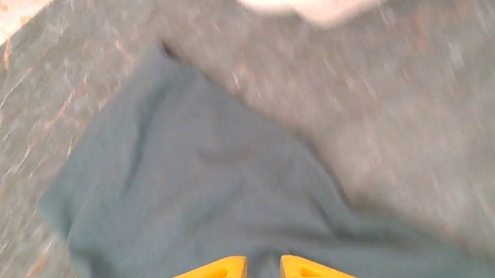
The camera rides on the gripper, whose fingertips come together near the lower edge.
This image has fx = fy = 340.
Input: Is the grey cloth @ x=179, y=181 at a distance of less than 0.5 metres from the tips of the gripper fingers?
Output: yes
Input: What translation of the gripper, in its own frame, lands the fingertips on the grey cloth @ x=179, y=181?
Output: left by 0.070 metres, down by 0.079 metres and forward by 0.171 metres
